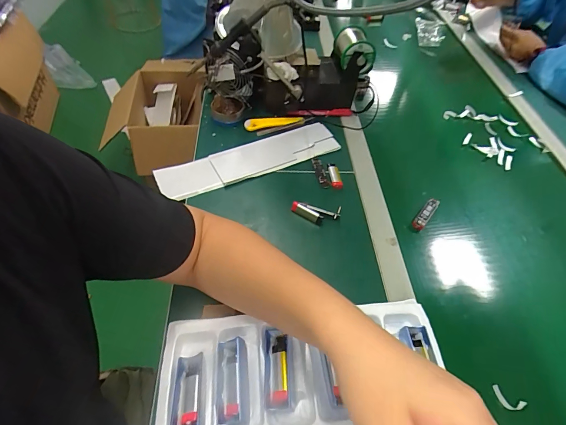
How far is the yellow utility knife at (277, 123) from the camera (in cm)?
66.4
